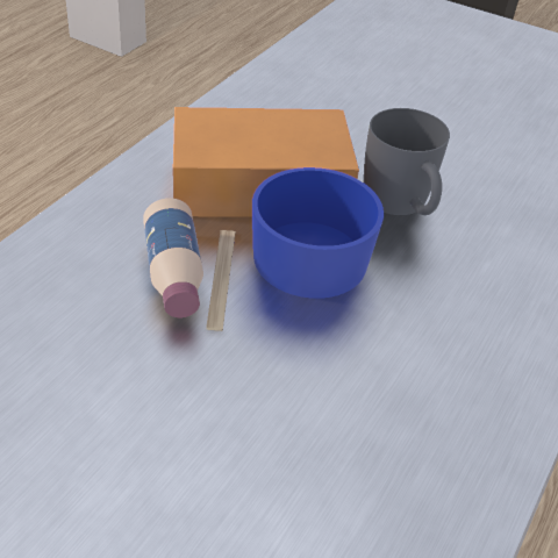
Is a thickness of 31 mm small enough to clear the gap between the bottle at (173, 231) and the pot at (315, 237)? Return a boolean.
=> True
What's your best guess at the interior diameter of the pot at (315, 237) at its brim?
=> Around 107 mm.
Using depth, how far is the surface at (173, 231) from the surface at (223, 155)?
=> Around 109 mm.
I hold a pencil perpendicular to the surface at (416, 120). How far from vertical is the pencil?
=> Around 89 deg.
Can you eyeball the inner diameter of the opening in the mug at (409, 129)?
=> Around 75 mm.
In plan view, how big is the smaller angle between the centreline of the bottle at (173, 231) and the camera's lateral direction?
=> Around 78 deg.
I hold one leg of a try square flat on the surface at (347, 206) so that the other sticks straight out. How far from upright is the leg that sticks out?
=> Around 86 deg.
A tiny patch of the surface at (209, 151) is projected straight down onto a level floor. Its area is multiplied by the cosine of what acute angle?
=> Around 0 deg.
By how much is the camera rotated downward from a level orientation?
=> Around 43 deg.
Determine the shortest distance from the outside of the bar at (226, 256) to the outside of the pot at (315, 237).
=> Around 19 mm.
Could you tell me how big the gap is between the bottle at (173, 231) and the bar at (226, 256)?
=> Around 13 mm.
